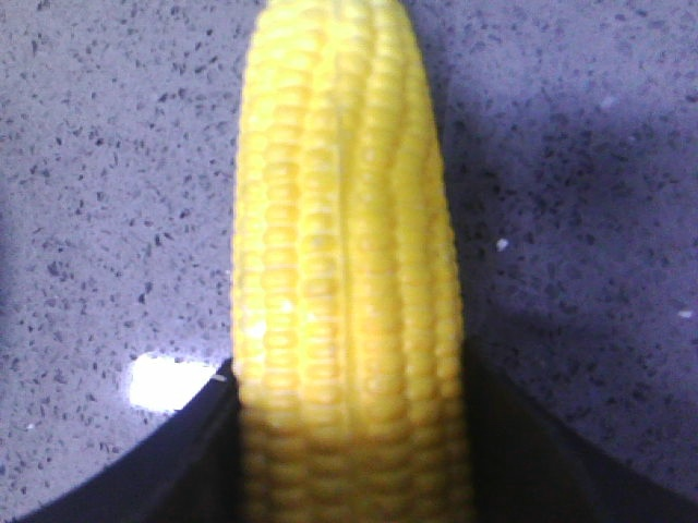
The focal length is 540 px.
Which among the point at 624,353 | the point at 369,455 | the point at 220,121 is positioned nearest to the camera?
the point at 369,455

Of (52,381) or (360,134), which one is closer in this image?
(360,134)

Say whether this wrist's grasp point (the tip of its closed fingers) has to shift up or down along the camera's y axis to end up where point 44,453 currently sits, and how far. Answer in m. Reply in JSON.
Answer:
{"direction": "down", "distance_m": 0.023}

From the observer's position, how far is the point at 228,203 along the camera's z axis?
0.480 feet

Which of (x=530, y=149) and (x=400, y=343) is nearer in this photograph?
(x=400, y=343)

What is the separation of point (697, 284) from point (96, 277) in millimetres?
154

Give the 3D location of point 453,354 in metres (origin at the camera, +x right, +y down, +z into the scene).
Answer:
(0.020, 0.020, 0.101)

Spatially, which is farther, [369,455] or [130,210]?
[130,210]

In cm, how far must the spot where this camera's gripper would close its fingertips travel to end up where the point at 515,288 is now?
4.8

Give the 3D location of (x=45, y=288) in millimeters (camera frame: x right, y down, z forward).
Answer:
(-84, 11, 151)

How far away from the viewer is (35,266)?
0.15m

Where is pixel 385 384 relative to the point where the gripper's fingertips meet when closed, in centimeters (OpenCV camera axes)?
(0.4, -0.9, -2.3)

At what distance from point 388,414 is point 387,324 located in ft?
0.05

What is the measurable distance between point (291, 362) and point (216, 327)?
0.06m

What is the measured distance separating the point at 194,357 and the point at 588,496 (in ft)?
0.34

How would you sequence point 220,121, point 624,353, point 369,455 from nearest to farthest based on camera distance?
point 369,455, point 624,353, point 220,121

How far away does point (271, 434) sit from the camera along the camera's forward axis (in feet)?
0.30

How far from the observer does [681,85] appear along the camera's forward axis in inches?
5.27

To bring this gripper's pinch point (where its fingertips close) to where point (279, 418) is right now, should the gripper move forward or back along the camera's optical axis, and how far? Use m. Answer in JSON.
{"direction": "back", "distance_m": 0.024}

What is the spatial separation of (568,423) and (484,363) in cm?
3.9

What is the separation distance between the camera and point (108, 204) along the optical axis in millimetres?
151

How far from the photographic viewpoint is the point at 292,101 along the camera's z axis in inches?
4.07

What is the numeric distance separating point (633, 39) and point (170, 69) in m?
0.12

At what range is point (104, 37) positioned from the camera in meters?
0.16

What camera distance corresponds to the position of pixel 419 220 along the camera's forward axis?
0.339 ft

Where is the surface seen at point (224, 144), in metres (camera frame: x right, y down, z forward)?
(-0.033, -0.029, 0.149)

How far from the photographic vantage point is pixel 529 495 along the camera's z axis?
2.91 inches
